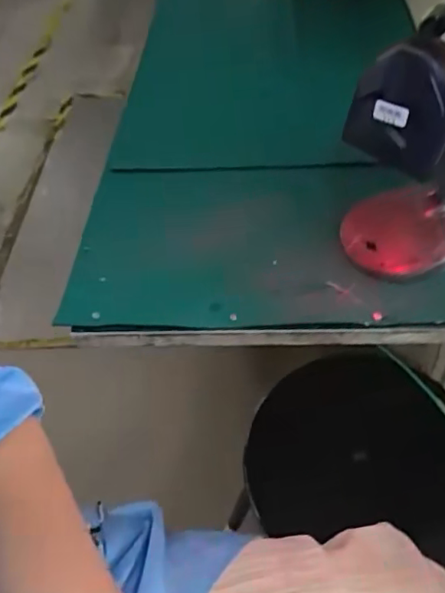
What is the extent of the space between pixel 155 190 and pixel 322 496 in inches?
18.92

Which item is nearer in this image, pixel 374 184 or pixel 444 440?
pixel 374 184

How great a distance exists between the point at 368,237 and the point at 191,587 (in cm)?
33.5

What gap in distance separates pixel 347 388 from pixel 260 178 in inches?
13.97

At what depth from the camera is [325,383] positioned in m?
0.825

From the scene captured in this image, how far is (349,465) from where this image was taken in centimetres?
77.9

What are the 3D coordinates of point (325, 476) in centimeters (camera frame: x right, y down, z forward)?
(14.5, 25.1, 79.7)

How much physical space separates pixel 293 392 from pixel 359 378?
0.324 feet

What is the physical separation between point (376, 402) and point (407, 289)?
0.334m

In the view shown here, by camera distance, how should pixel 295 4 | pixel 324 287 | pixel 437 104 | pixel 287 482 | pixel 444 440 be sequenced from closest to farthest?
pixel 437 104, pixel 324 287, pixel 444 440, pixel 287 482, pixel 295 4

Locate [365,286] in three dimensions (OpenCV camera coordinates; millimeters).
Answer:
(131, -9, 508)

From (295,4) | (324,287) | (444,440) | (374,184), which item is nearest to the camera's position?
(324,287)

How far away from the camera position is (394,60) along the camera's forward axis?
36.1 centimetres

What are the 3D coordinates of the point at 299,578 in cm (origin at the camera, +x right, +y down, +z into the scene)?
(6.4, 22.9, 46.8)

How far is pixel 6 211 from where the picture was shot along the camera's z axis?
181.4 cm

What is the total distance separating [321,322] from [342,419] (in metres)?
0.365

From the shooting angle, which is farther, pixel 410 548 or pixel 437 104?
pixel 410 548

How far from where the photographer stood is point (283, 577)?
0.466m

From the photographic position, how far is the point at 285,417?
2.728ft

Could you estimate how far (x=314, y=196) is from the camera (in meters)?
0.599

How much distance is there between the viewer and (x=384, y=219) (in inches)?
21.54

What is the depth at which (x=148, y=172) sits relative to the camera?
63.4cm

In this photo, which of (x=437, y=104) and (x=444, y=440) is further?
(x=444, y=440)
